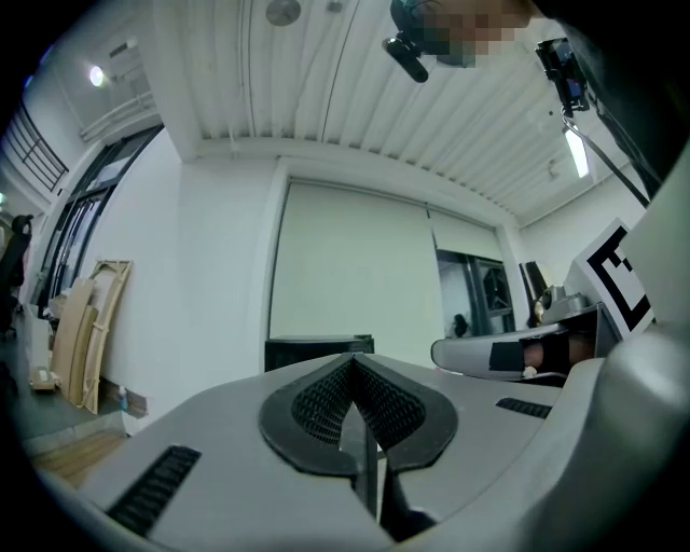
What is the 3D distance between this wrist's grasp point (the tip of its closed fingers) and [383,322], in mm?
1368

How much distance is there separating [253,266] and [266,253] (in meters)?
0.13

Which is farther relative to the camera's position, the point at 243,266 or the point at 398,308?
the point at 398,308

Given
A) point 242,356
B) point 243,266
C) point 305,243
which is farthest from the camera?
point 305,243

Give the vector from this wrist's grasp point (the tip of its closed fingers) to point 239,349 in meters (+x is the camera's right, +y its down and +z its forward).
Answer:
(-0.700, 0.430, 0.778)

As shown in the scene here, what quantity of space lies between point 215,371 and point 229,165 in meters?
1.81

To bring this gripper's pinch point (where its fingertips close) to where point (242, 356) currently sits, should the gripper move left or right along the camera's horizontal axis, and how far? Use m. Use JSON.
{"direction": "left", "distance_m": 0.685}

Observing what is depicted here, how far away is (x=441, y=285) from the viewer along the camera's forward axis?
1903mm

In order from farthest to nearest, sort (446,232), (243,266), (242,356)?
(446,232)
(243,266)
(242,356)

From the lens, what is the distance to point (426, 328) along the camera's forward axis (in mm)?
1500

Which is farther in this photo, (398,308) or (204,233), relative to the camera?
(398,308)

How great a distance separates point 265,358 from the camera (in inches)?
19.02

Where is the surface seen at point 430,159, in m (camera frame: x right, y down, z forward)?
(1.038, -1.446, 1.633)

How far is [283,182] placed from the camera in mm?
1344

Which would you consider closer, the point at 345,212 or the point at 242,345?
the point at 242,345

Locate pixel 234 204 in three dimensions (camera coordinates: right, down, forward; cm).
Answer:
(-94.6, -60.0, 114.7)

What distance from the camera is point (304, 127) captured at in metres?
1.29

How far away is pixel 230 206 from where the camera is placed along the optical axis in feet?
3.71

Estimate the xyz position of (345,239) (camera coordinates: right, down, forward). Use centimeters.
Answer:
(-1.3, -33.7, 151.7)

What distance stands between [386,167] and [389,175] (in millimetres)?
111

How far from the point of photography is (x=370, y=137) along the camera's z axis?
1.42 meters

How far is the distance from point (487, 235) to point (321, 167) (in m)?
2.91

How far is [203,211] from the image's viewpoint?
41.21 inches

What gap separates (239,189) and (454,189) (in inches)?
104.56

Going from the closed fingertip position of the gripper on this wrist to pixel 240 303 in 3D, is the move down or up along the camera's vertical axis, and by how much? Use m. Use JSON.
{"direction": "down", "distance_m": 0.136}

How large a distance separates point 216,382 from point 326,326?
0.88 m

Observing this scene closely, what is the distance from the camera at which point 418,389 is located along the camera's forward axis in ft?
0.21
